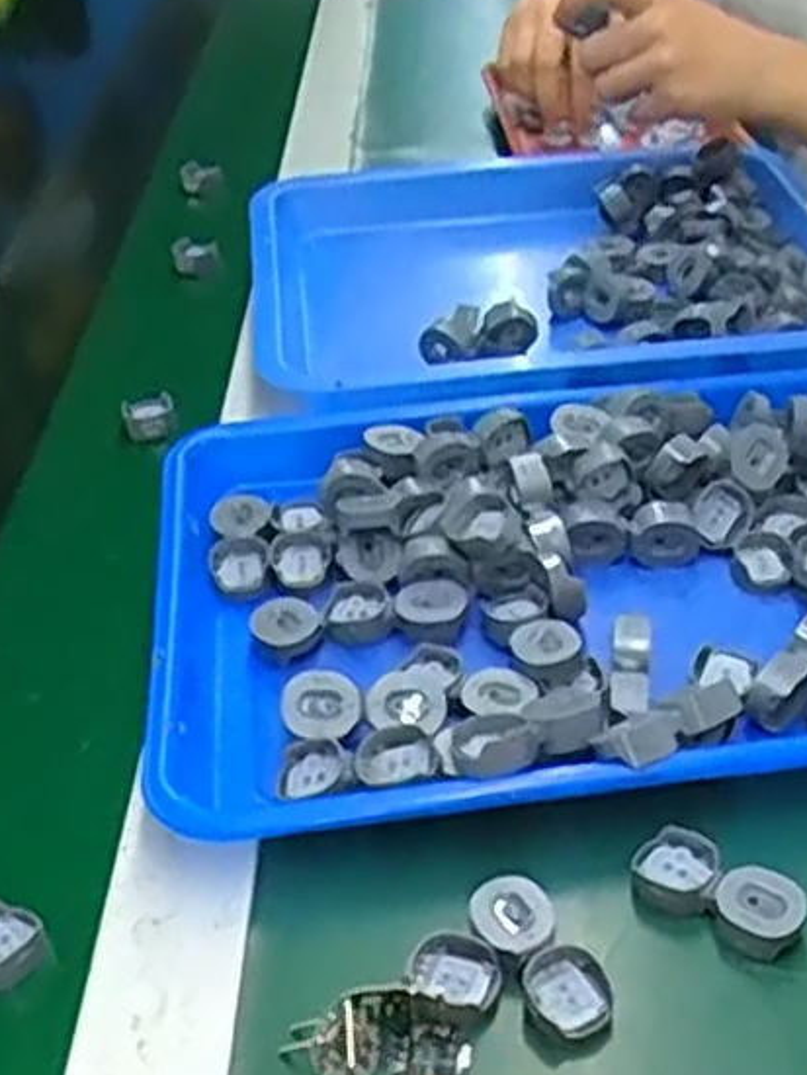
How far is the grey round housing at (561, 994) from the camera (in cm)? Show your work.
Edge pixels: (566, 944), (566, 1043)
Actual size ≈ 3.1 cm
Size in pixels = 1043 − 944 = 99 px
Focal length ≈ 1290 px
Distance from the camera = focal length × actual size ÷ size in pixels = 1290 × 3.1 ÷ 99 = 40.4 cm
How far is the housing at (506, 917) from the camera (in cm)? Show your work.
Edge pixels: (467, 915), (555, 915)
Actual size ≈ 2.8 cm
Size in pixels = 555 − 467 = 88 px
Distance from the camera = focal length × actual size ÷ size in pixels = 1290 × 2.8 ÷ 88 = 41.0 cm
